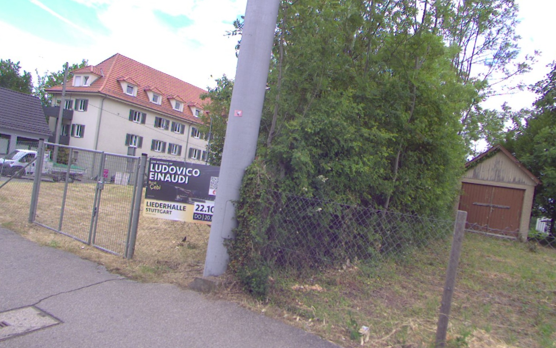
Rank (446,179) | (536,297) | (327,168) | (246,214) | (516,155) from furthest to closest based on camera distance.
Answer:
(516,155) → (446,179) → (536,297) → (327,168) → (246,214)

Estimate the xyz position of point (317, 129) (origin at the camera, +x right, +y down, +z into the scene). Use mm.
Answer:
(525, -569, 5246)

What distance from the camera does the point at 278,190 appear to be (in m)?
5.14

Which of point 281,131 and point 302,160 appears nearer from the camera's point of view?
point 302,160

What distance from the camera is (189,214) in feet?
18.8

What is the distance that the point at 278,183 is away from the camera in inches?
199

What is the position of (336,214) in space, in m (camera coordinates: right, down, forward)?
(0.82, 0.55, 5.43)

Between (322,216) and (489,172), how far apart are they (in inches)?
557

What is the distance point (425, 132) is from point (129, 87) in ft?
156

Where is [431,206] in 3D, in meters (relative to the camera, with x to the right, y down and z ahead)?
(3.54, 0.71, 8.93)

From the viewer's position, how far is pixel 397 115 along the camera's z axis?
22.0 ft

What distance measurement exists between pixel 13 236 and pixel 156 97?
47624 mm

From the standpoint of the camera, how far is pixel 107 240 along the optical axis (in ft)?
23.5

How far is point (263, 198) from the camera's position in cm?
454

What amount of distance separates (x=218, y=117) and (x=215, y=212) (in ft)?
109

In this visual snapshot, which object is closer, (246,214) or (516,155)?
(246,214)

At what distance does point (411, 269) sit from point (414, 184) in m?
1.82

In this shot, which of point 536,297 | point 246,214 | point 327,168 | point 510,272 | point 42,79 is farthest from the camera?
point 42,79

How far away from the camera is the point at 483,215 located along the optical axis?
1682cm

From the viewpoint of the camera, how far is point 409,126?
6.97 m

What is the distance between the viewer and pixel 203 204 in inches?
226

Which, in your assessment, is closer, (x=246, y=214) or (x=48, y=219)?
(x=246, y=214)

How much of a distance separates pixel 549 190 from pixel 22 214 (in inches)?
684
